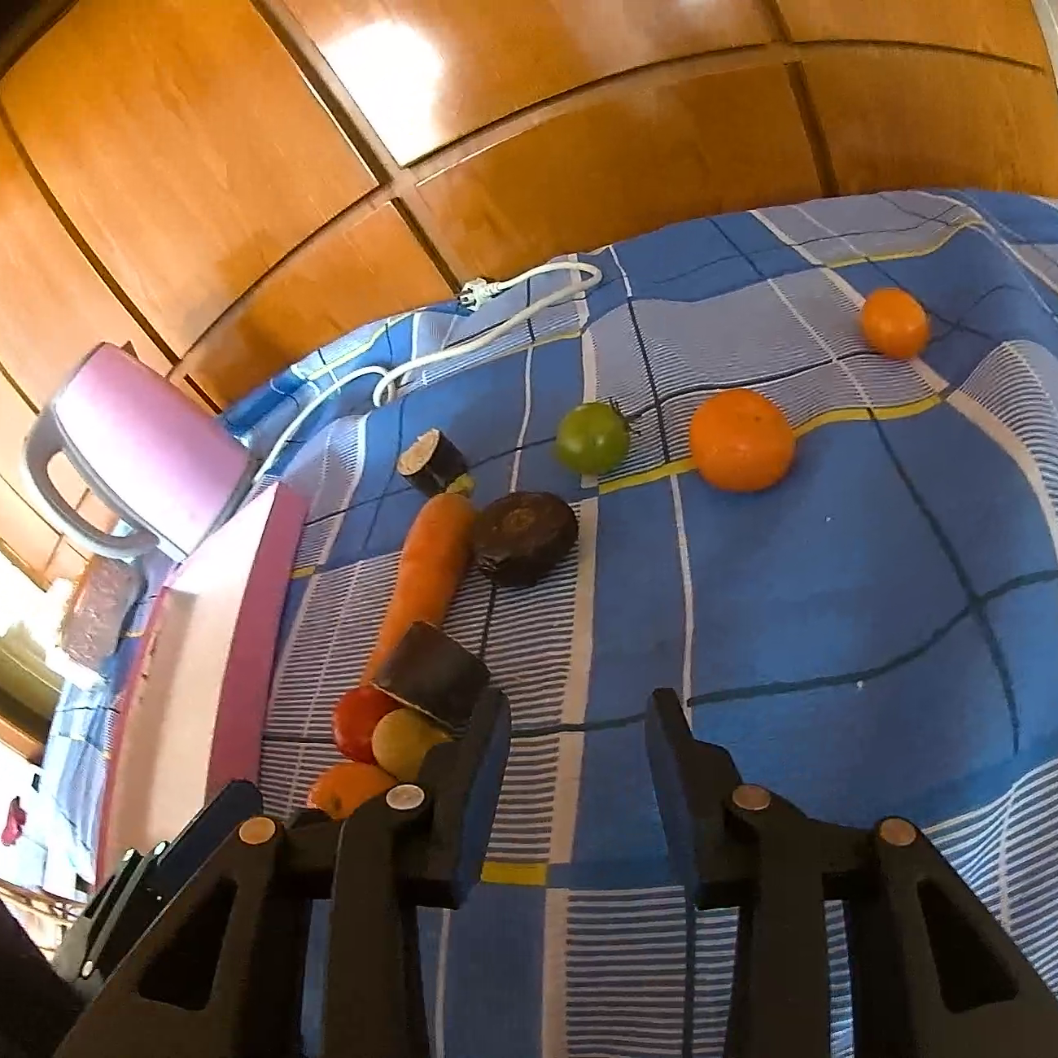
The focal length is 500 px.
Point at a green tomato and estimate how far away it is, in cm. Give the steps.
Position in the image: (593, 439)
Endpoints: (556, 438), (629, 438)
Size in the image = 629 - 556 = 73 px
Actual size ~ 3.2 cm
Depth = focal length * actual size / size in the image = 500 * 3.2 / 73 = 21.9 cm
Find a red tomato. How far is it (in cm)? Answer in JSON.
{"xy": [363, 706], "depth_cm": 16.8}
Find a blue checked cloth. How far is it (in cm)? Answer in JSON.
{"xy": [973, 626], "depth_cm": 10.2}
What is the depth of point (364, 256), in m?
0.41
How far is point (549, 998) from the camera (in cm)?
10.0
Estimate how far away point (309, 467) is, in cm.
35.9
